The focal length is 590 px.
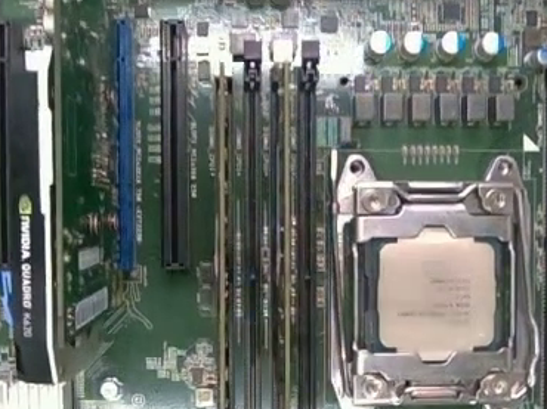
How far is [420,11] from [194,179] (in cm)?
10.6

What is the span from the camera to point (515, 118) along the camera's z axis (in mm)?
224

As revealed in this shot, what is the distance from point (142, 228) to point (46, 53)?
0.083 m

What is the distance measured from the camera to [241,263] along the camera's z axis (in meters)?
0.217

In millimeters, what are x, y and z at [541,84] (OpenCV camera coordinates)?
(101, -45, 225)

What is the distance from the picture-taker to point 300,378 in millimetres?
218

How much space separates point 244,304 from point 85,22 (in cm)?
11.1

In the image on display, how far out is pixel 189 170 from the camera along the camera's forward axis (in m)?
0.218

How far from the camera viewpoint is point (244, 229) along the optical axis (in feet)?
0.715

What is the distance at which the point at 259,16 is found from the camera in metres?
0.220

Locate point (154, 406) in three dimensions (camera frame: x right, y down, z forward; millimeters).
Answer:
(-45, 77, 217)

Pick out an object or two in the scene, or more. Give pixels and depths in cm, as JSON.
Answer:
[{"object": "graphics card", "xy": [33, 232], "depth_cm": 14.8}, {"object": "processor", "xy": [438, 288], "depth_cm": 21.5}]

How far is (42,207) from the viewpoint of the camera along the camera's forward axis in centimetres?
14.8

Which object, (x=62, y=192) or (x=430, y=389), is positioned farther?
(x=430, y=389)

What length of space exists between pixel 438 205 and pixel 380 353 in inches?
2.31

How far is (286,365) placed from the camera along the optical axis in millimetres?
217

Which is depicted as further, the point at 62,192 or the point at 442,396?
the point at 442,396
